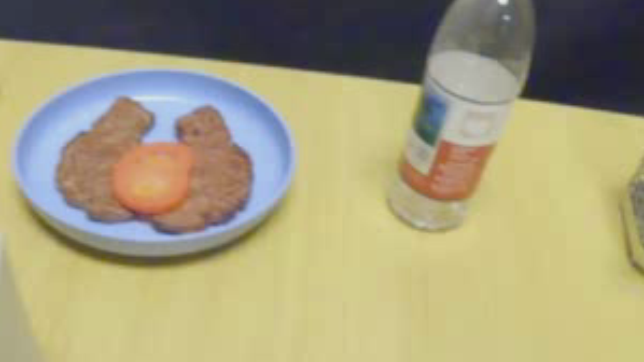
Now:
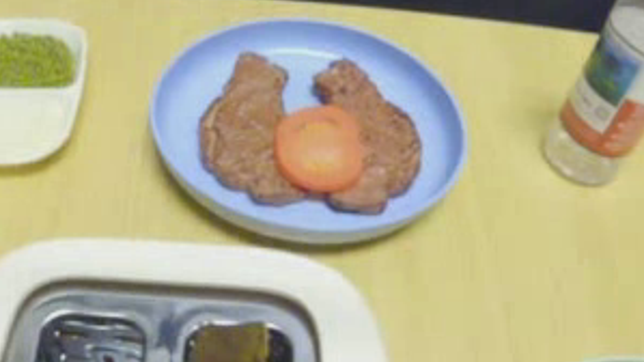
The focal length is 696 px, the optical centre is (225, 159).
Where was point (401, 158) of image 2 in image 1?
[228, 191]
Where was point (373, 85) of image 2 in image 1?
[227, 128]
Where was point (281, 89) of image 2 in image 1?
[145, 129]
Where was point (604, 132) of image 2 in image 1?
[428, 174]
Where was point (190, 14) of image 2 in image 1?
[89, 63]
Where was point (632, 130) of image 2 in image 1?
[458, 173]
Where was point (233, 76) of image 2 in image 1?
[105, 115]
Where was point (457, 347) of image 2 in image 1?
[231, 358]
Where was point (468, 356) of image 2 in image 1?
out of view
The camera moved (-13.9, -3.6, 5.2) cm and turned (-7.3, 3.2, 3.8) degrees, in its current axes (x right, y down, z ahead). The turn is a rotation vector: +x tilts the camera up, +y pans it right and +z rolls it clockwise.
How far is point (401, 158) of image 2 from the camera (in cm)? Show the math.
In image 1: (228, 191)
Lens distortion: small
With the camera's turn undone = (228, 191) rotated by (7.3, -3.2, -3.8) degrees = (188, 103)
Parallax in x = 188 - 401 = -213 px
Pixels from centre = 188 - 225 = -37 px
Depth = (focal length * move right - pixels from centre * move ahead) / parallax = (696 * (-13.9) - (-37) * 5.2) / (-213) = (-9674.4 - (-192.4)) / (-213) = -9482 / (-213) = 44.5 cm
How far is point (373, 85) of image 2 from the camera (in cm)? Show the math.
In image 1: (227, 128)
Lens distortion: too large to triangulate
Depth ≈ 49.1 cm
